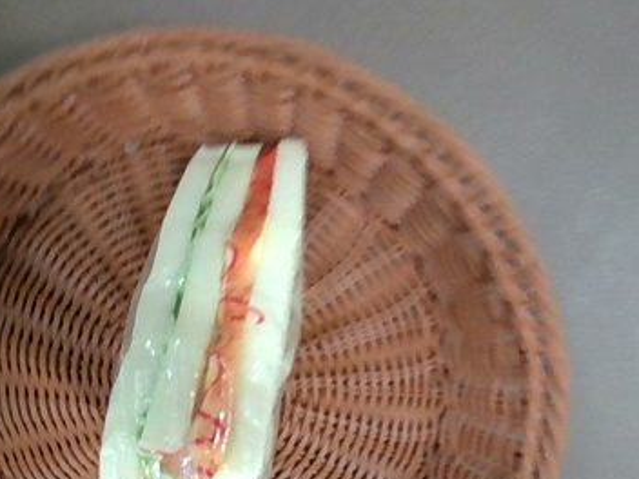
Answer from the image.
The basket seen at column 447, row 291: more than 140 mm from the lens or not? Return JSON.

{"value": true}

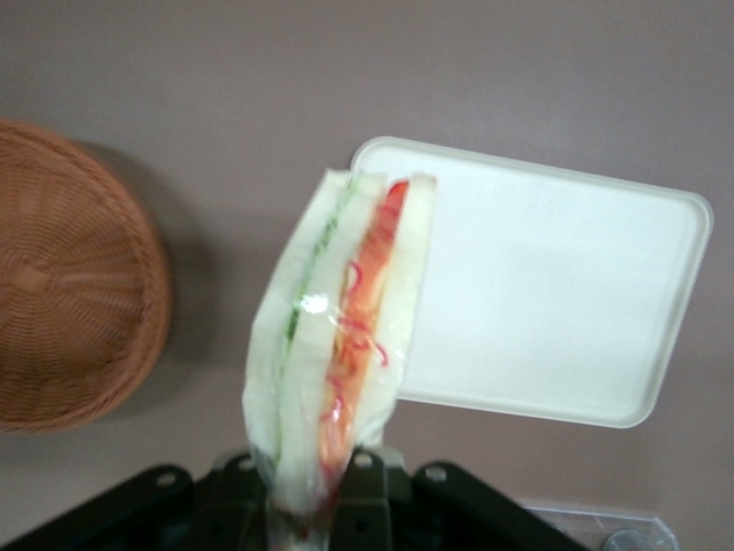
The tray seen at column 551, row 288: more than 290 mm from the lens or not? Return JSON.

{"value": true}

